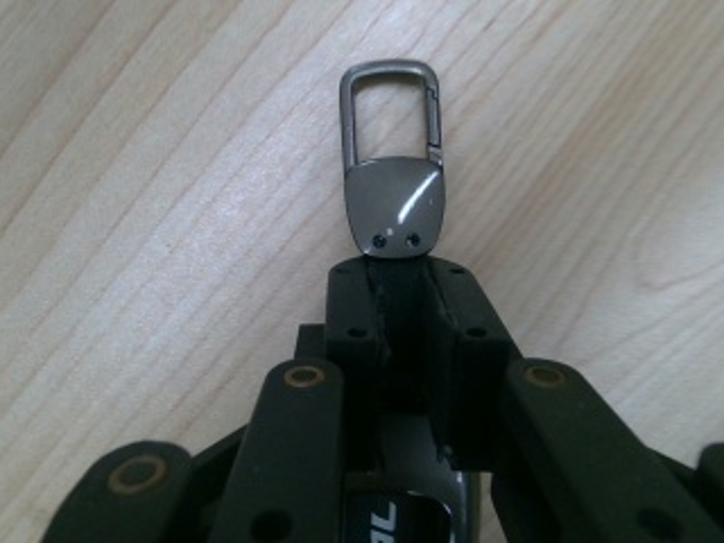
Does the spot at [650, 111] fall at a range of less than 2 in from the camera?

no

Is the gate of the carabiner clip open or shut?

The gate of the carabiner clip is shut.

At what distance from the camera does the metal carabiner clip at [392, 170] appear? Give it in inches.

3.5 in

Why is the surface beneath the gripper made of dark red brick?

The surface is not dark red brick; it is pale with a wood-grain pattern.

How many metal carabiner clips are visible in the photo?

There is one metal carabiner clip visible.

